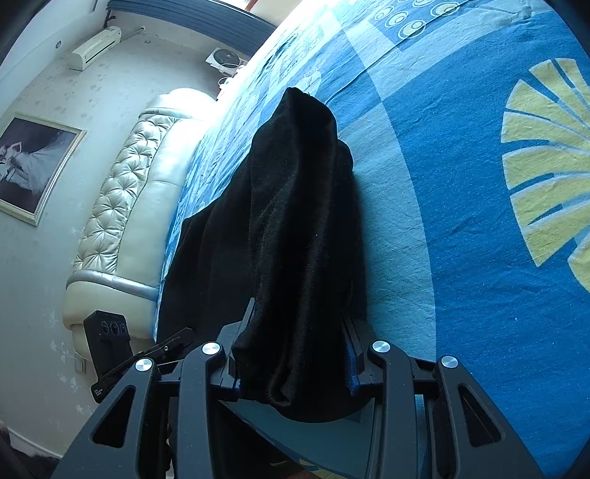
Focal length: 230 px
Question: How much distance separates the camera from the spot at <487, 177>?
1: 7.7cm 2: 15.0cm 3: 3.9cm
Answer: 1

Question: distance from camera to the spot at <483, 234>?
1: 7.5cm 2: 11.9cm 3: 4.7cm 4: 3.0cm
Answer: 1

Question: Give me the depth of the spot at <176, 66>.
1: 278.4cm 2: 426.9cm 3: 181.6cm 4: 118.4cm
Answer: 3

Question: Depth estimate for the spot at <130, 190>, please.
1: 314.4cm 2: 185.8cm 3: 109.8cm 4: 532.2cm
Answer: 3

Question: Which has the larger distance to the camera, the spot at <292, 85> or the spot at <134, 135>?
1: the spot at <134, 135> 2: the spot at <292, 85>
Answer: 1

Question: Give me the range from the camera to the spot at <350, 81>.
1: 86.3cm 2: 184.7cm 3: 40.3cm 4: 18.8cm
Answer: 4

